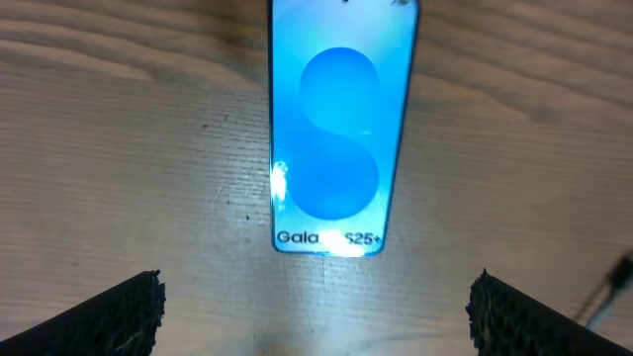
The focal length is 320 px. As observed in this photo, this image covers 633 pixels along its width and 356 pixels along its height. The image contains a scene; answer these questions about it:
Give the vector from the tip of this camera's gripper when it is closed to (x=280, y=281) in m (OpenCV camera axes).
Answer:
(-0.027, 0.042, 0.140)

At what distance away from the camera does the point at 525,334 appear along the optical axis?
7.1cm

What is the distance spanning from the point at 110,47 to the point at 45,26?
31 mm

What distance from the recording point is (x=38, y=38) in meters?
0.16

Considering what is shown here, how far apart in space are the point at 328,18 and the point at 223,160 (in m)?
0.10

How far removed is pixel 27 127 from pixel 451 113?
245 mm

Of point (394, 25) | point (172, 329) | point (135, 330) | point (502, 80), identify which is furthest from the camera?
point (172, 329)

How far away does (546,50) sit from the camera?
17.7 cm

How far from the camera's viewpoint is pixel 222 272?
23.0 cm

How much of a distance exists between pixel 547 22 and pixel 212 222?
228 mm

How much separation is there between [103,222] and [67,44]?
108mm

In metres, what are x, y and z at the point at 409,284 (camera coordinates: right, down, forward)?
(0.069, 0.080, 0.243)

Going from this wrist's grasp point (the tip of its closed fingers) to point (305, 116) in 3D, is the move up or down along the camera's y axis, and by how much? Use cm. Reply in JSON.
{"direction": "up", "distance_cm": 6.8}

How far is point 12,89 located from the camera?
173mm

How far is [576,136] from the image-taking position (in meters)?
0.20

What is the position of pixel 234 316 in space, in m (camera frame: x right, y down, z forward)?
(-0.065, 0.108, 0.248)

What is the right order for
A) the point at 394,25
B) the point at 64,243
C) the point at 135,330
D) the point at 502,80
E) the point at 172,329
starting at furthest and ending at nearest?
1. the point at 172,329
2. the point at 64,243
3. the point at 502,80
4. the point at 394,25
5. the point at 135,330

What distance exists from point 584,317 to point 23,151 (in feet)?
1.40

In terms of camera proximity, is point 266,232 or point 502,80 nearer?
point 502,80

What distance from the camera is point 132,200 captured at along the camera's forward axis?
20.3 centimetres

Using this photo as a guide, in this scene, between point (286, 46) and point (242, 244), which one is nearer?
point (286, 46)

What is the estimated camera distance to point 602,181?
214mm

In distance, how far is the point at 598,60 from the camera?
18.0 centimetres

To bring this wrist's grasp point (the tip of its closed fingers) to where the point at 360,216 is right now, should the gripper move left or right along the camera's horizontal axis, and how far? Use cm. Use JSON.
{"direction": "right", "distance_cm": 2.8}

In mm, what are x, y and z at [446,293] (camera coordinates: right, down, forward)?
(99, 89, 249)

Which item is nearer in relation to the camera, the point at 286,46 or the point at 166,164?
the point at 286,46

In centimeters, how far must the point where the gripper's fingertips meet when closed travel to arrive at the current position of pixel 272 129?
10.9
